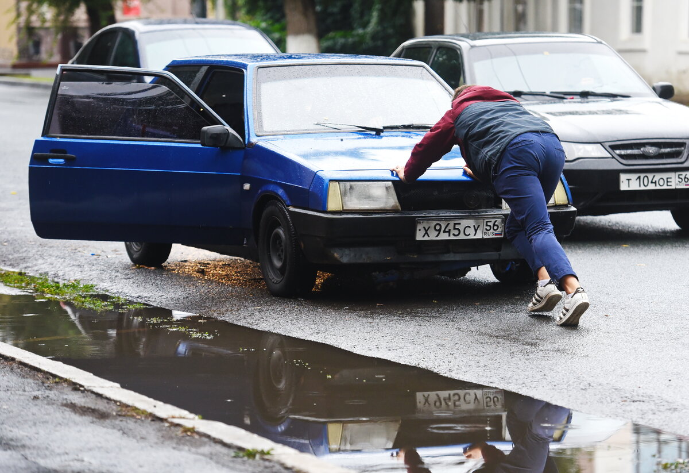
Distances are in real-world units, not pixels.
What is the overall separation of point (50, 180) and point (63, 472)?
4030 millimetres

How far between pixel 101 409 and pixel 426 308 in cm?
279

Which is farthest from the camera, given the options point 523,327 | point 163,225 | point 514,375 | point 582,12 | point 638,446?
point 582,12

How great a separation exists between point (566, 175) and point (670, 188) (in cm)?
85

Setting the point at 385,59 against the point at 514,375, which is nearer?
the point at 514,375

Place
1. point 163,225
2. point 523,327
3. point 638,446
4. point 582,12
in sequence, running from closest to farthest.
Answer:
point 638,446 → point 523,327 → point 163,225 → point 582,12

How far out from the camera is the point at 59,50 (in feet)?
207

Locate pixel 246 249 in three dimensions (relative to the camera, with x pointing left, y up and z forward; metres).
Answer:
(0.66, -0.09, 7.77)

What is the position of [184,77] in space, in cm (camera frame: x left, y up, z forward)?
(123, 121, 885)

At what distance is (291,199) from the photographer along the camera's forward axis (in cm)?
705

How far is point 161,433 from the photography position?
14.4 feet

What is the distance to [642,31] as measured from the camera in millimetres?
28469

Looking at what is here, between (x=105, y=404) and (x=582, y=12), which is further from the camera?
(x=582, y=12)

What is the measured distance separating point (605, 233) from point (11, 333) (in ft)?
18.7

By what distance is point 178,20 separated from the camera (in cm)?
1423

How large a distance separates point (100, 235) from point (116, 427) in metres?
3.47

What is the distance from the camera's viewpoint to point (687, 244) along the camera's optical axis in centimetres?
949

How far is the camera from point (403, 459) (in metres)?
4.15

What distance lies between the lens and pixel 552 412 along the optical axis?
15.5 ft

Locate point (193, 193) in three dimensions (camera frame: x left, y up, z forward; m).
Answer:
(0.99, 0.28, 7.55)

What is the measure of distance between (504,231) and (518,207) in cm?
45

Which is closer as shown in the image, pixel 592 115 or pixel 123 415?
pixel 123 415

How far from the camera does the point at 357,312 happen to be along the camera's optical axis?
697 cm
